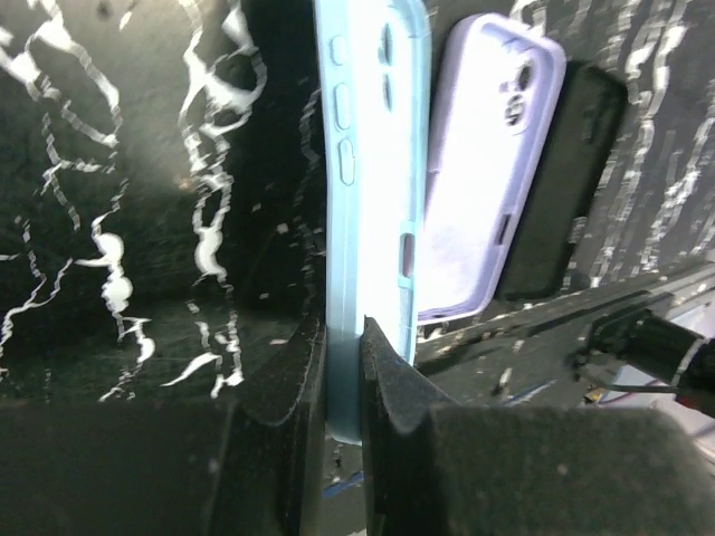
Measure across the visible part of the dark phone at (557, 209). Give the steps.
True size: about 15.2 cm
Opposite edges: (529, 298), (602, 70)
Size in the image = sqrt((602 - 529)^2 + (298 - 70)^2) = 239 px
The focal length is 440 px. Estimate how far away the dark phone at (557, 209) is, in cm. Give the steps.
Distance from the camera = focal length * true size / size in the image = 440 * 15.2 / 239 = 28.0 cm
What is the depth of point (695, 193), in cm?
45.4
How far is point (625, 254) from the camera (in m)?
0.40
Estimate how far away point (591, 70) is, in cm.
25.3
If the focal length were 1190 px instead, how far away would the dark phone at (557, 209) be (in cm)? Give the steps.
Distance from the camera = focal length * true size / size in the image = 1190 * 15.2 / 239 = 75.7 cm
